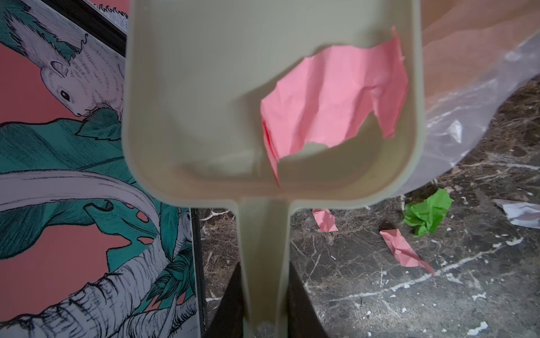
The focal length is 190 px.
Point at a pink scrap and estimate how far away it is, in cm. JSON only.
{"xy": [336, 99], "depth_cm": 8.5}
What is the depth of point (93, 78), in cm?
35.4
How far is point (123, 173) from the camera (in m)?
0.369
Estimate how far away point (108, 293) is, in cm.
30.2
